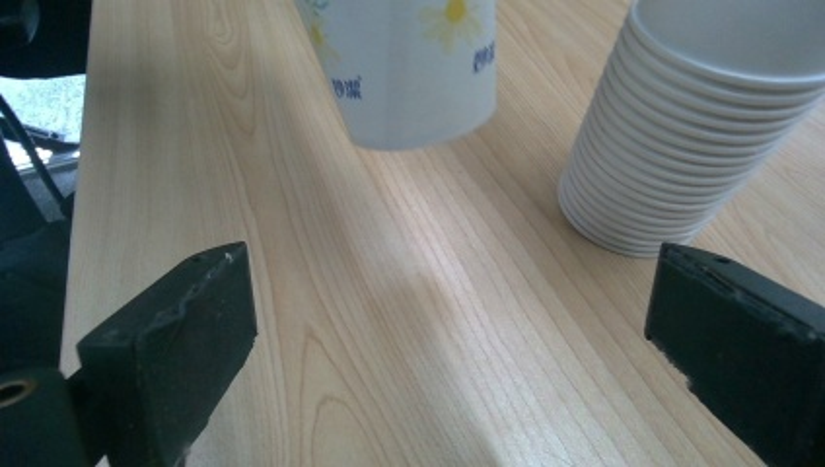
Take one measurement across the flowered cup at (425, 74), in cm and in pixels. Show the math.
True span ≈ 5.2 cm
Endpoints: (325, 74), (495, 74)
Span in pixels = 495 - 325 = 170 px
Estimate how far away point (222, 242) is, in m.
0.212
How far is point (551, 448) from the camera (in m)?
0.156
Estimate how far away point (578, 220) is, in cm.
21.2
